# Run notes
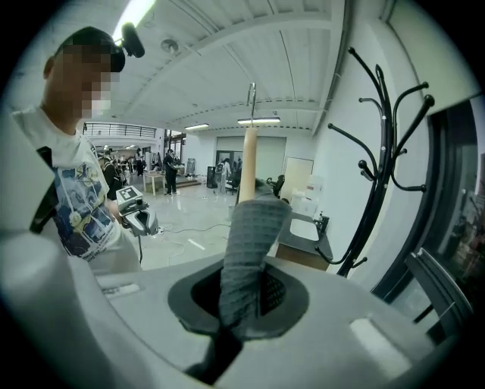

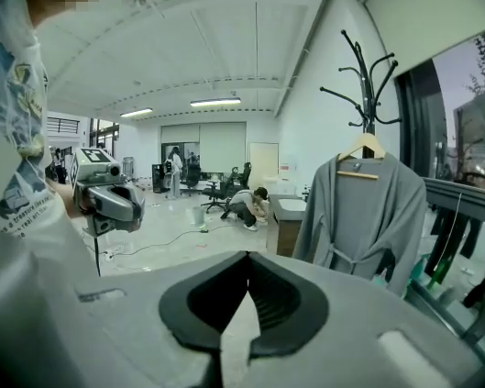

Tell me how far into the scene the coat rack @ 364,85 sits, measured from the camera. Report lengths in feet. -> 1.1 ft
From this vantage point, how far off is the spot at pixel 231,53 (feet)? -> 5.1 ft
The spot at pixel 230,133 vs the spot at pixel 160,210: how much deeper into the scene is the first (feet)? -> 4.0 ft
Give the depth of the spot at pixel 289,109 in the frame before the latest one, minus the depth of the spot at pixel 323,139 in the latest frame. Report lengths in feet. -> 3.2 ft
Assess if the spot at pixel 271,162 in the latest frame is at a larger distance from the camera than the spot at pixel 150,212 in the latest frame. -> yes
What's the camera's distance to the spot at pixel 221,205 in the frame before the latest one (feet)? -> 11.2 ft
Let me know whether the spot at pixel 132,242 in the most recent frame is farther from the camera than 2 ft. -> yes
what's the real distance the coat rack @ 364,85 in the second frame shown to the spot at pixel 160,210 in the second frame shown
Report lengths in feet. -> 12.1 ft
